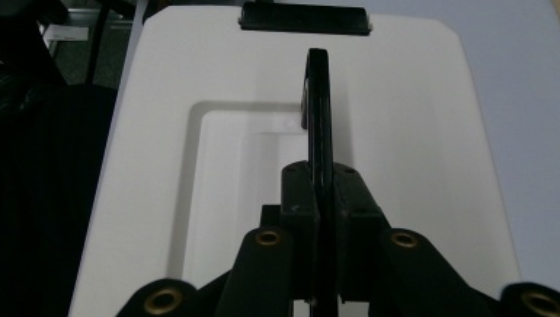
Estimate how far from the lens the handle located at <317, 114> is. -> 11.6 cm
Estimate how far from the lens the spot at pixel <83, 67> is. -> 113.4 cm
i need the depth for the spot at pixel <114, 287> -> 12.8 cm
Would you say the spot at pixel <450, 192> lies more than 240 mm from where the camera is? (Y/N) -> N
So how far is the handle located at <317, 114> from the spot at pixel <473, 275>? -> 9.9 cm
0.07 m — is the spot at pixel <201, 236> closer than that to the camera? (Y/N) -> N
